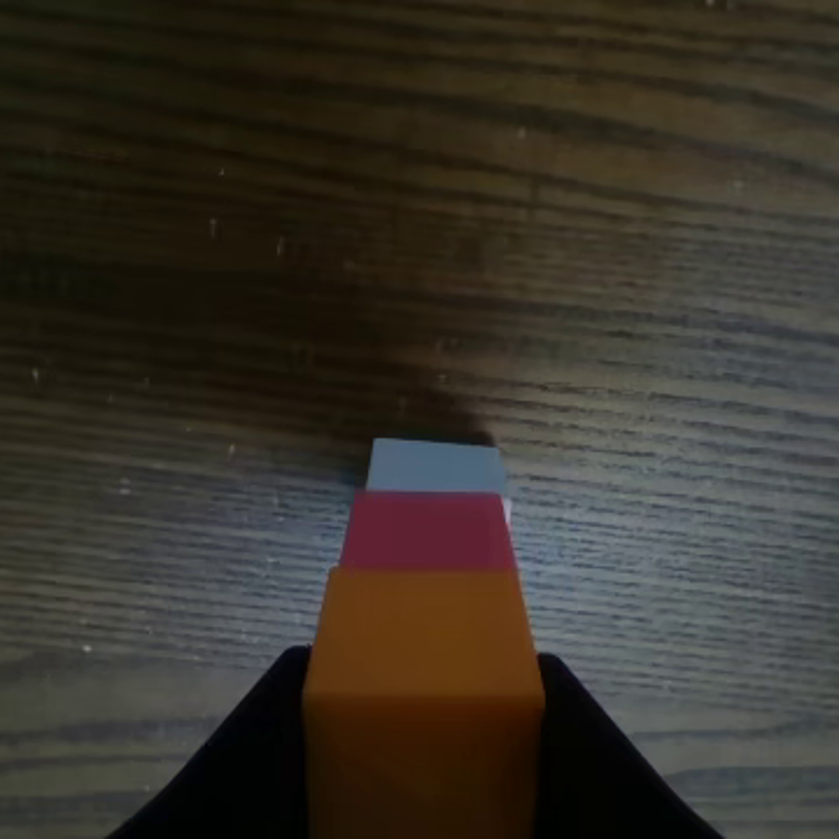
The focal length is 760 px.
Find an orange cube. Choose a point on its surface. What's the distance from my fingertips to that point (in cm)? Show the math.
Where the fingertips would meet: at (414, 700), depth ≈ 9.6 cm
Orange cube: at (420, 684), depth ≈ 8.1 cm
Ahead = object depth - fingertip depth = 8.1 - 9.6 = -1.5 cm
Right of the fingertips ≈ 0.1 cm
Down from the fingertips ≈ -0.7 cm
Distance = √(ahead² + right² + down²) = √((-1.5)² + 0.1² + (-0.7)²) = 1.7 cm
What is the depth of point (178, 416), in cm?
15.5
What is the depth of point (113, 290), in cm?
14.7
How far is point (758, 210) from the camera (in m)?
0.141
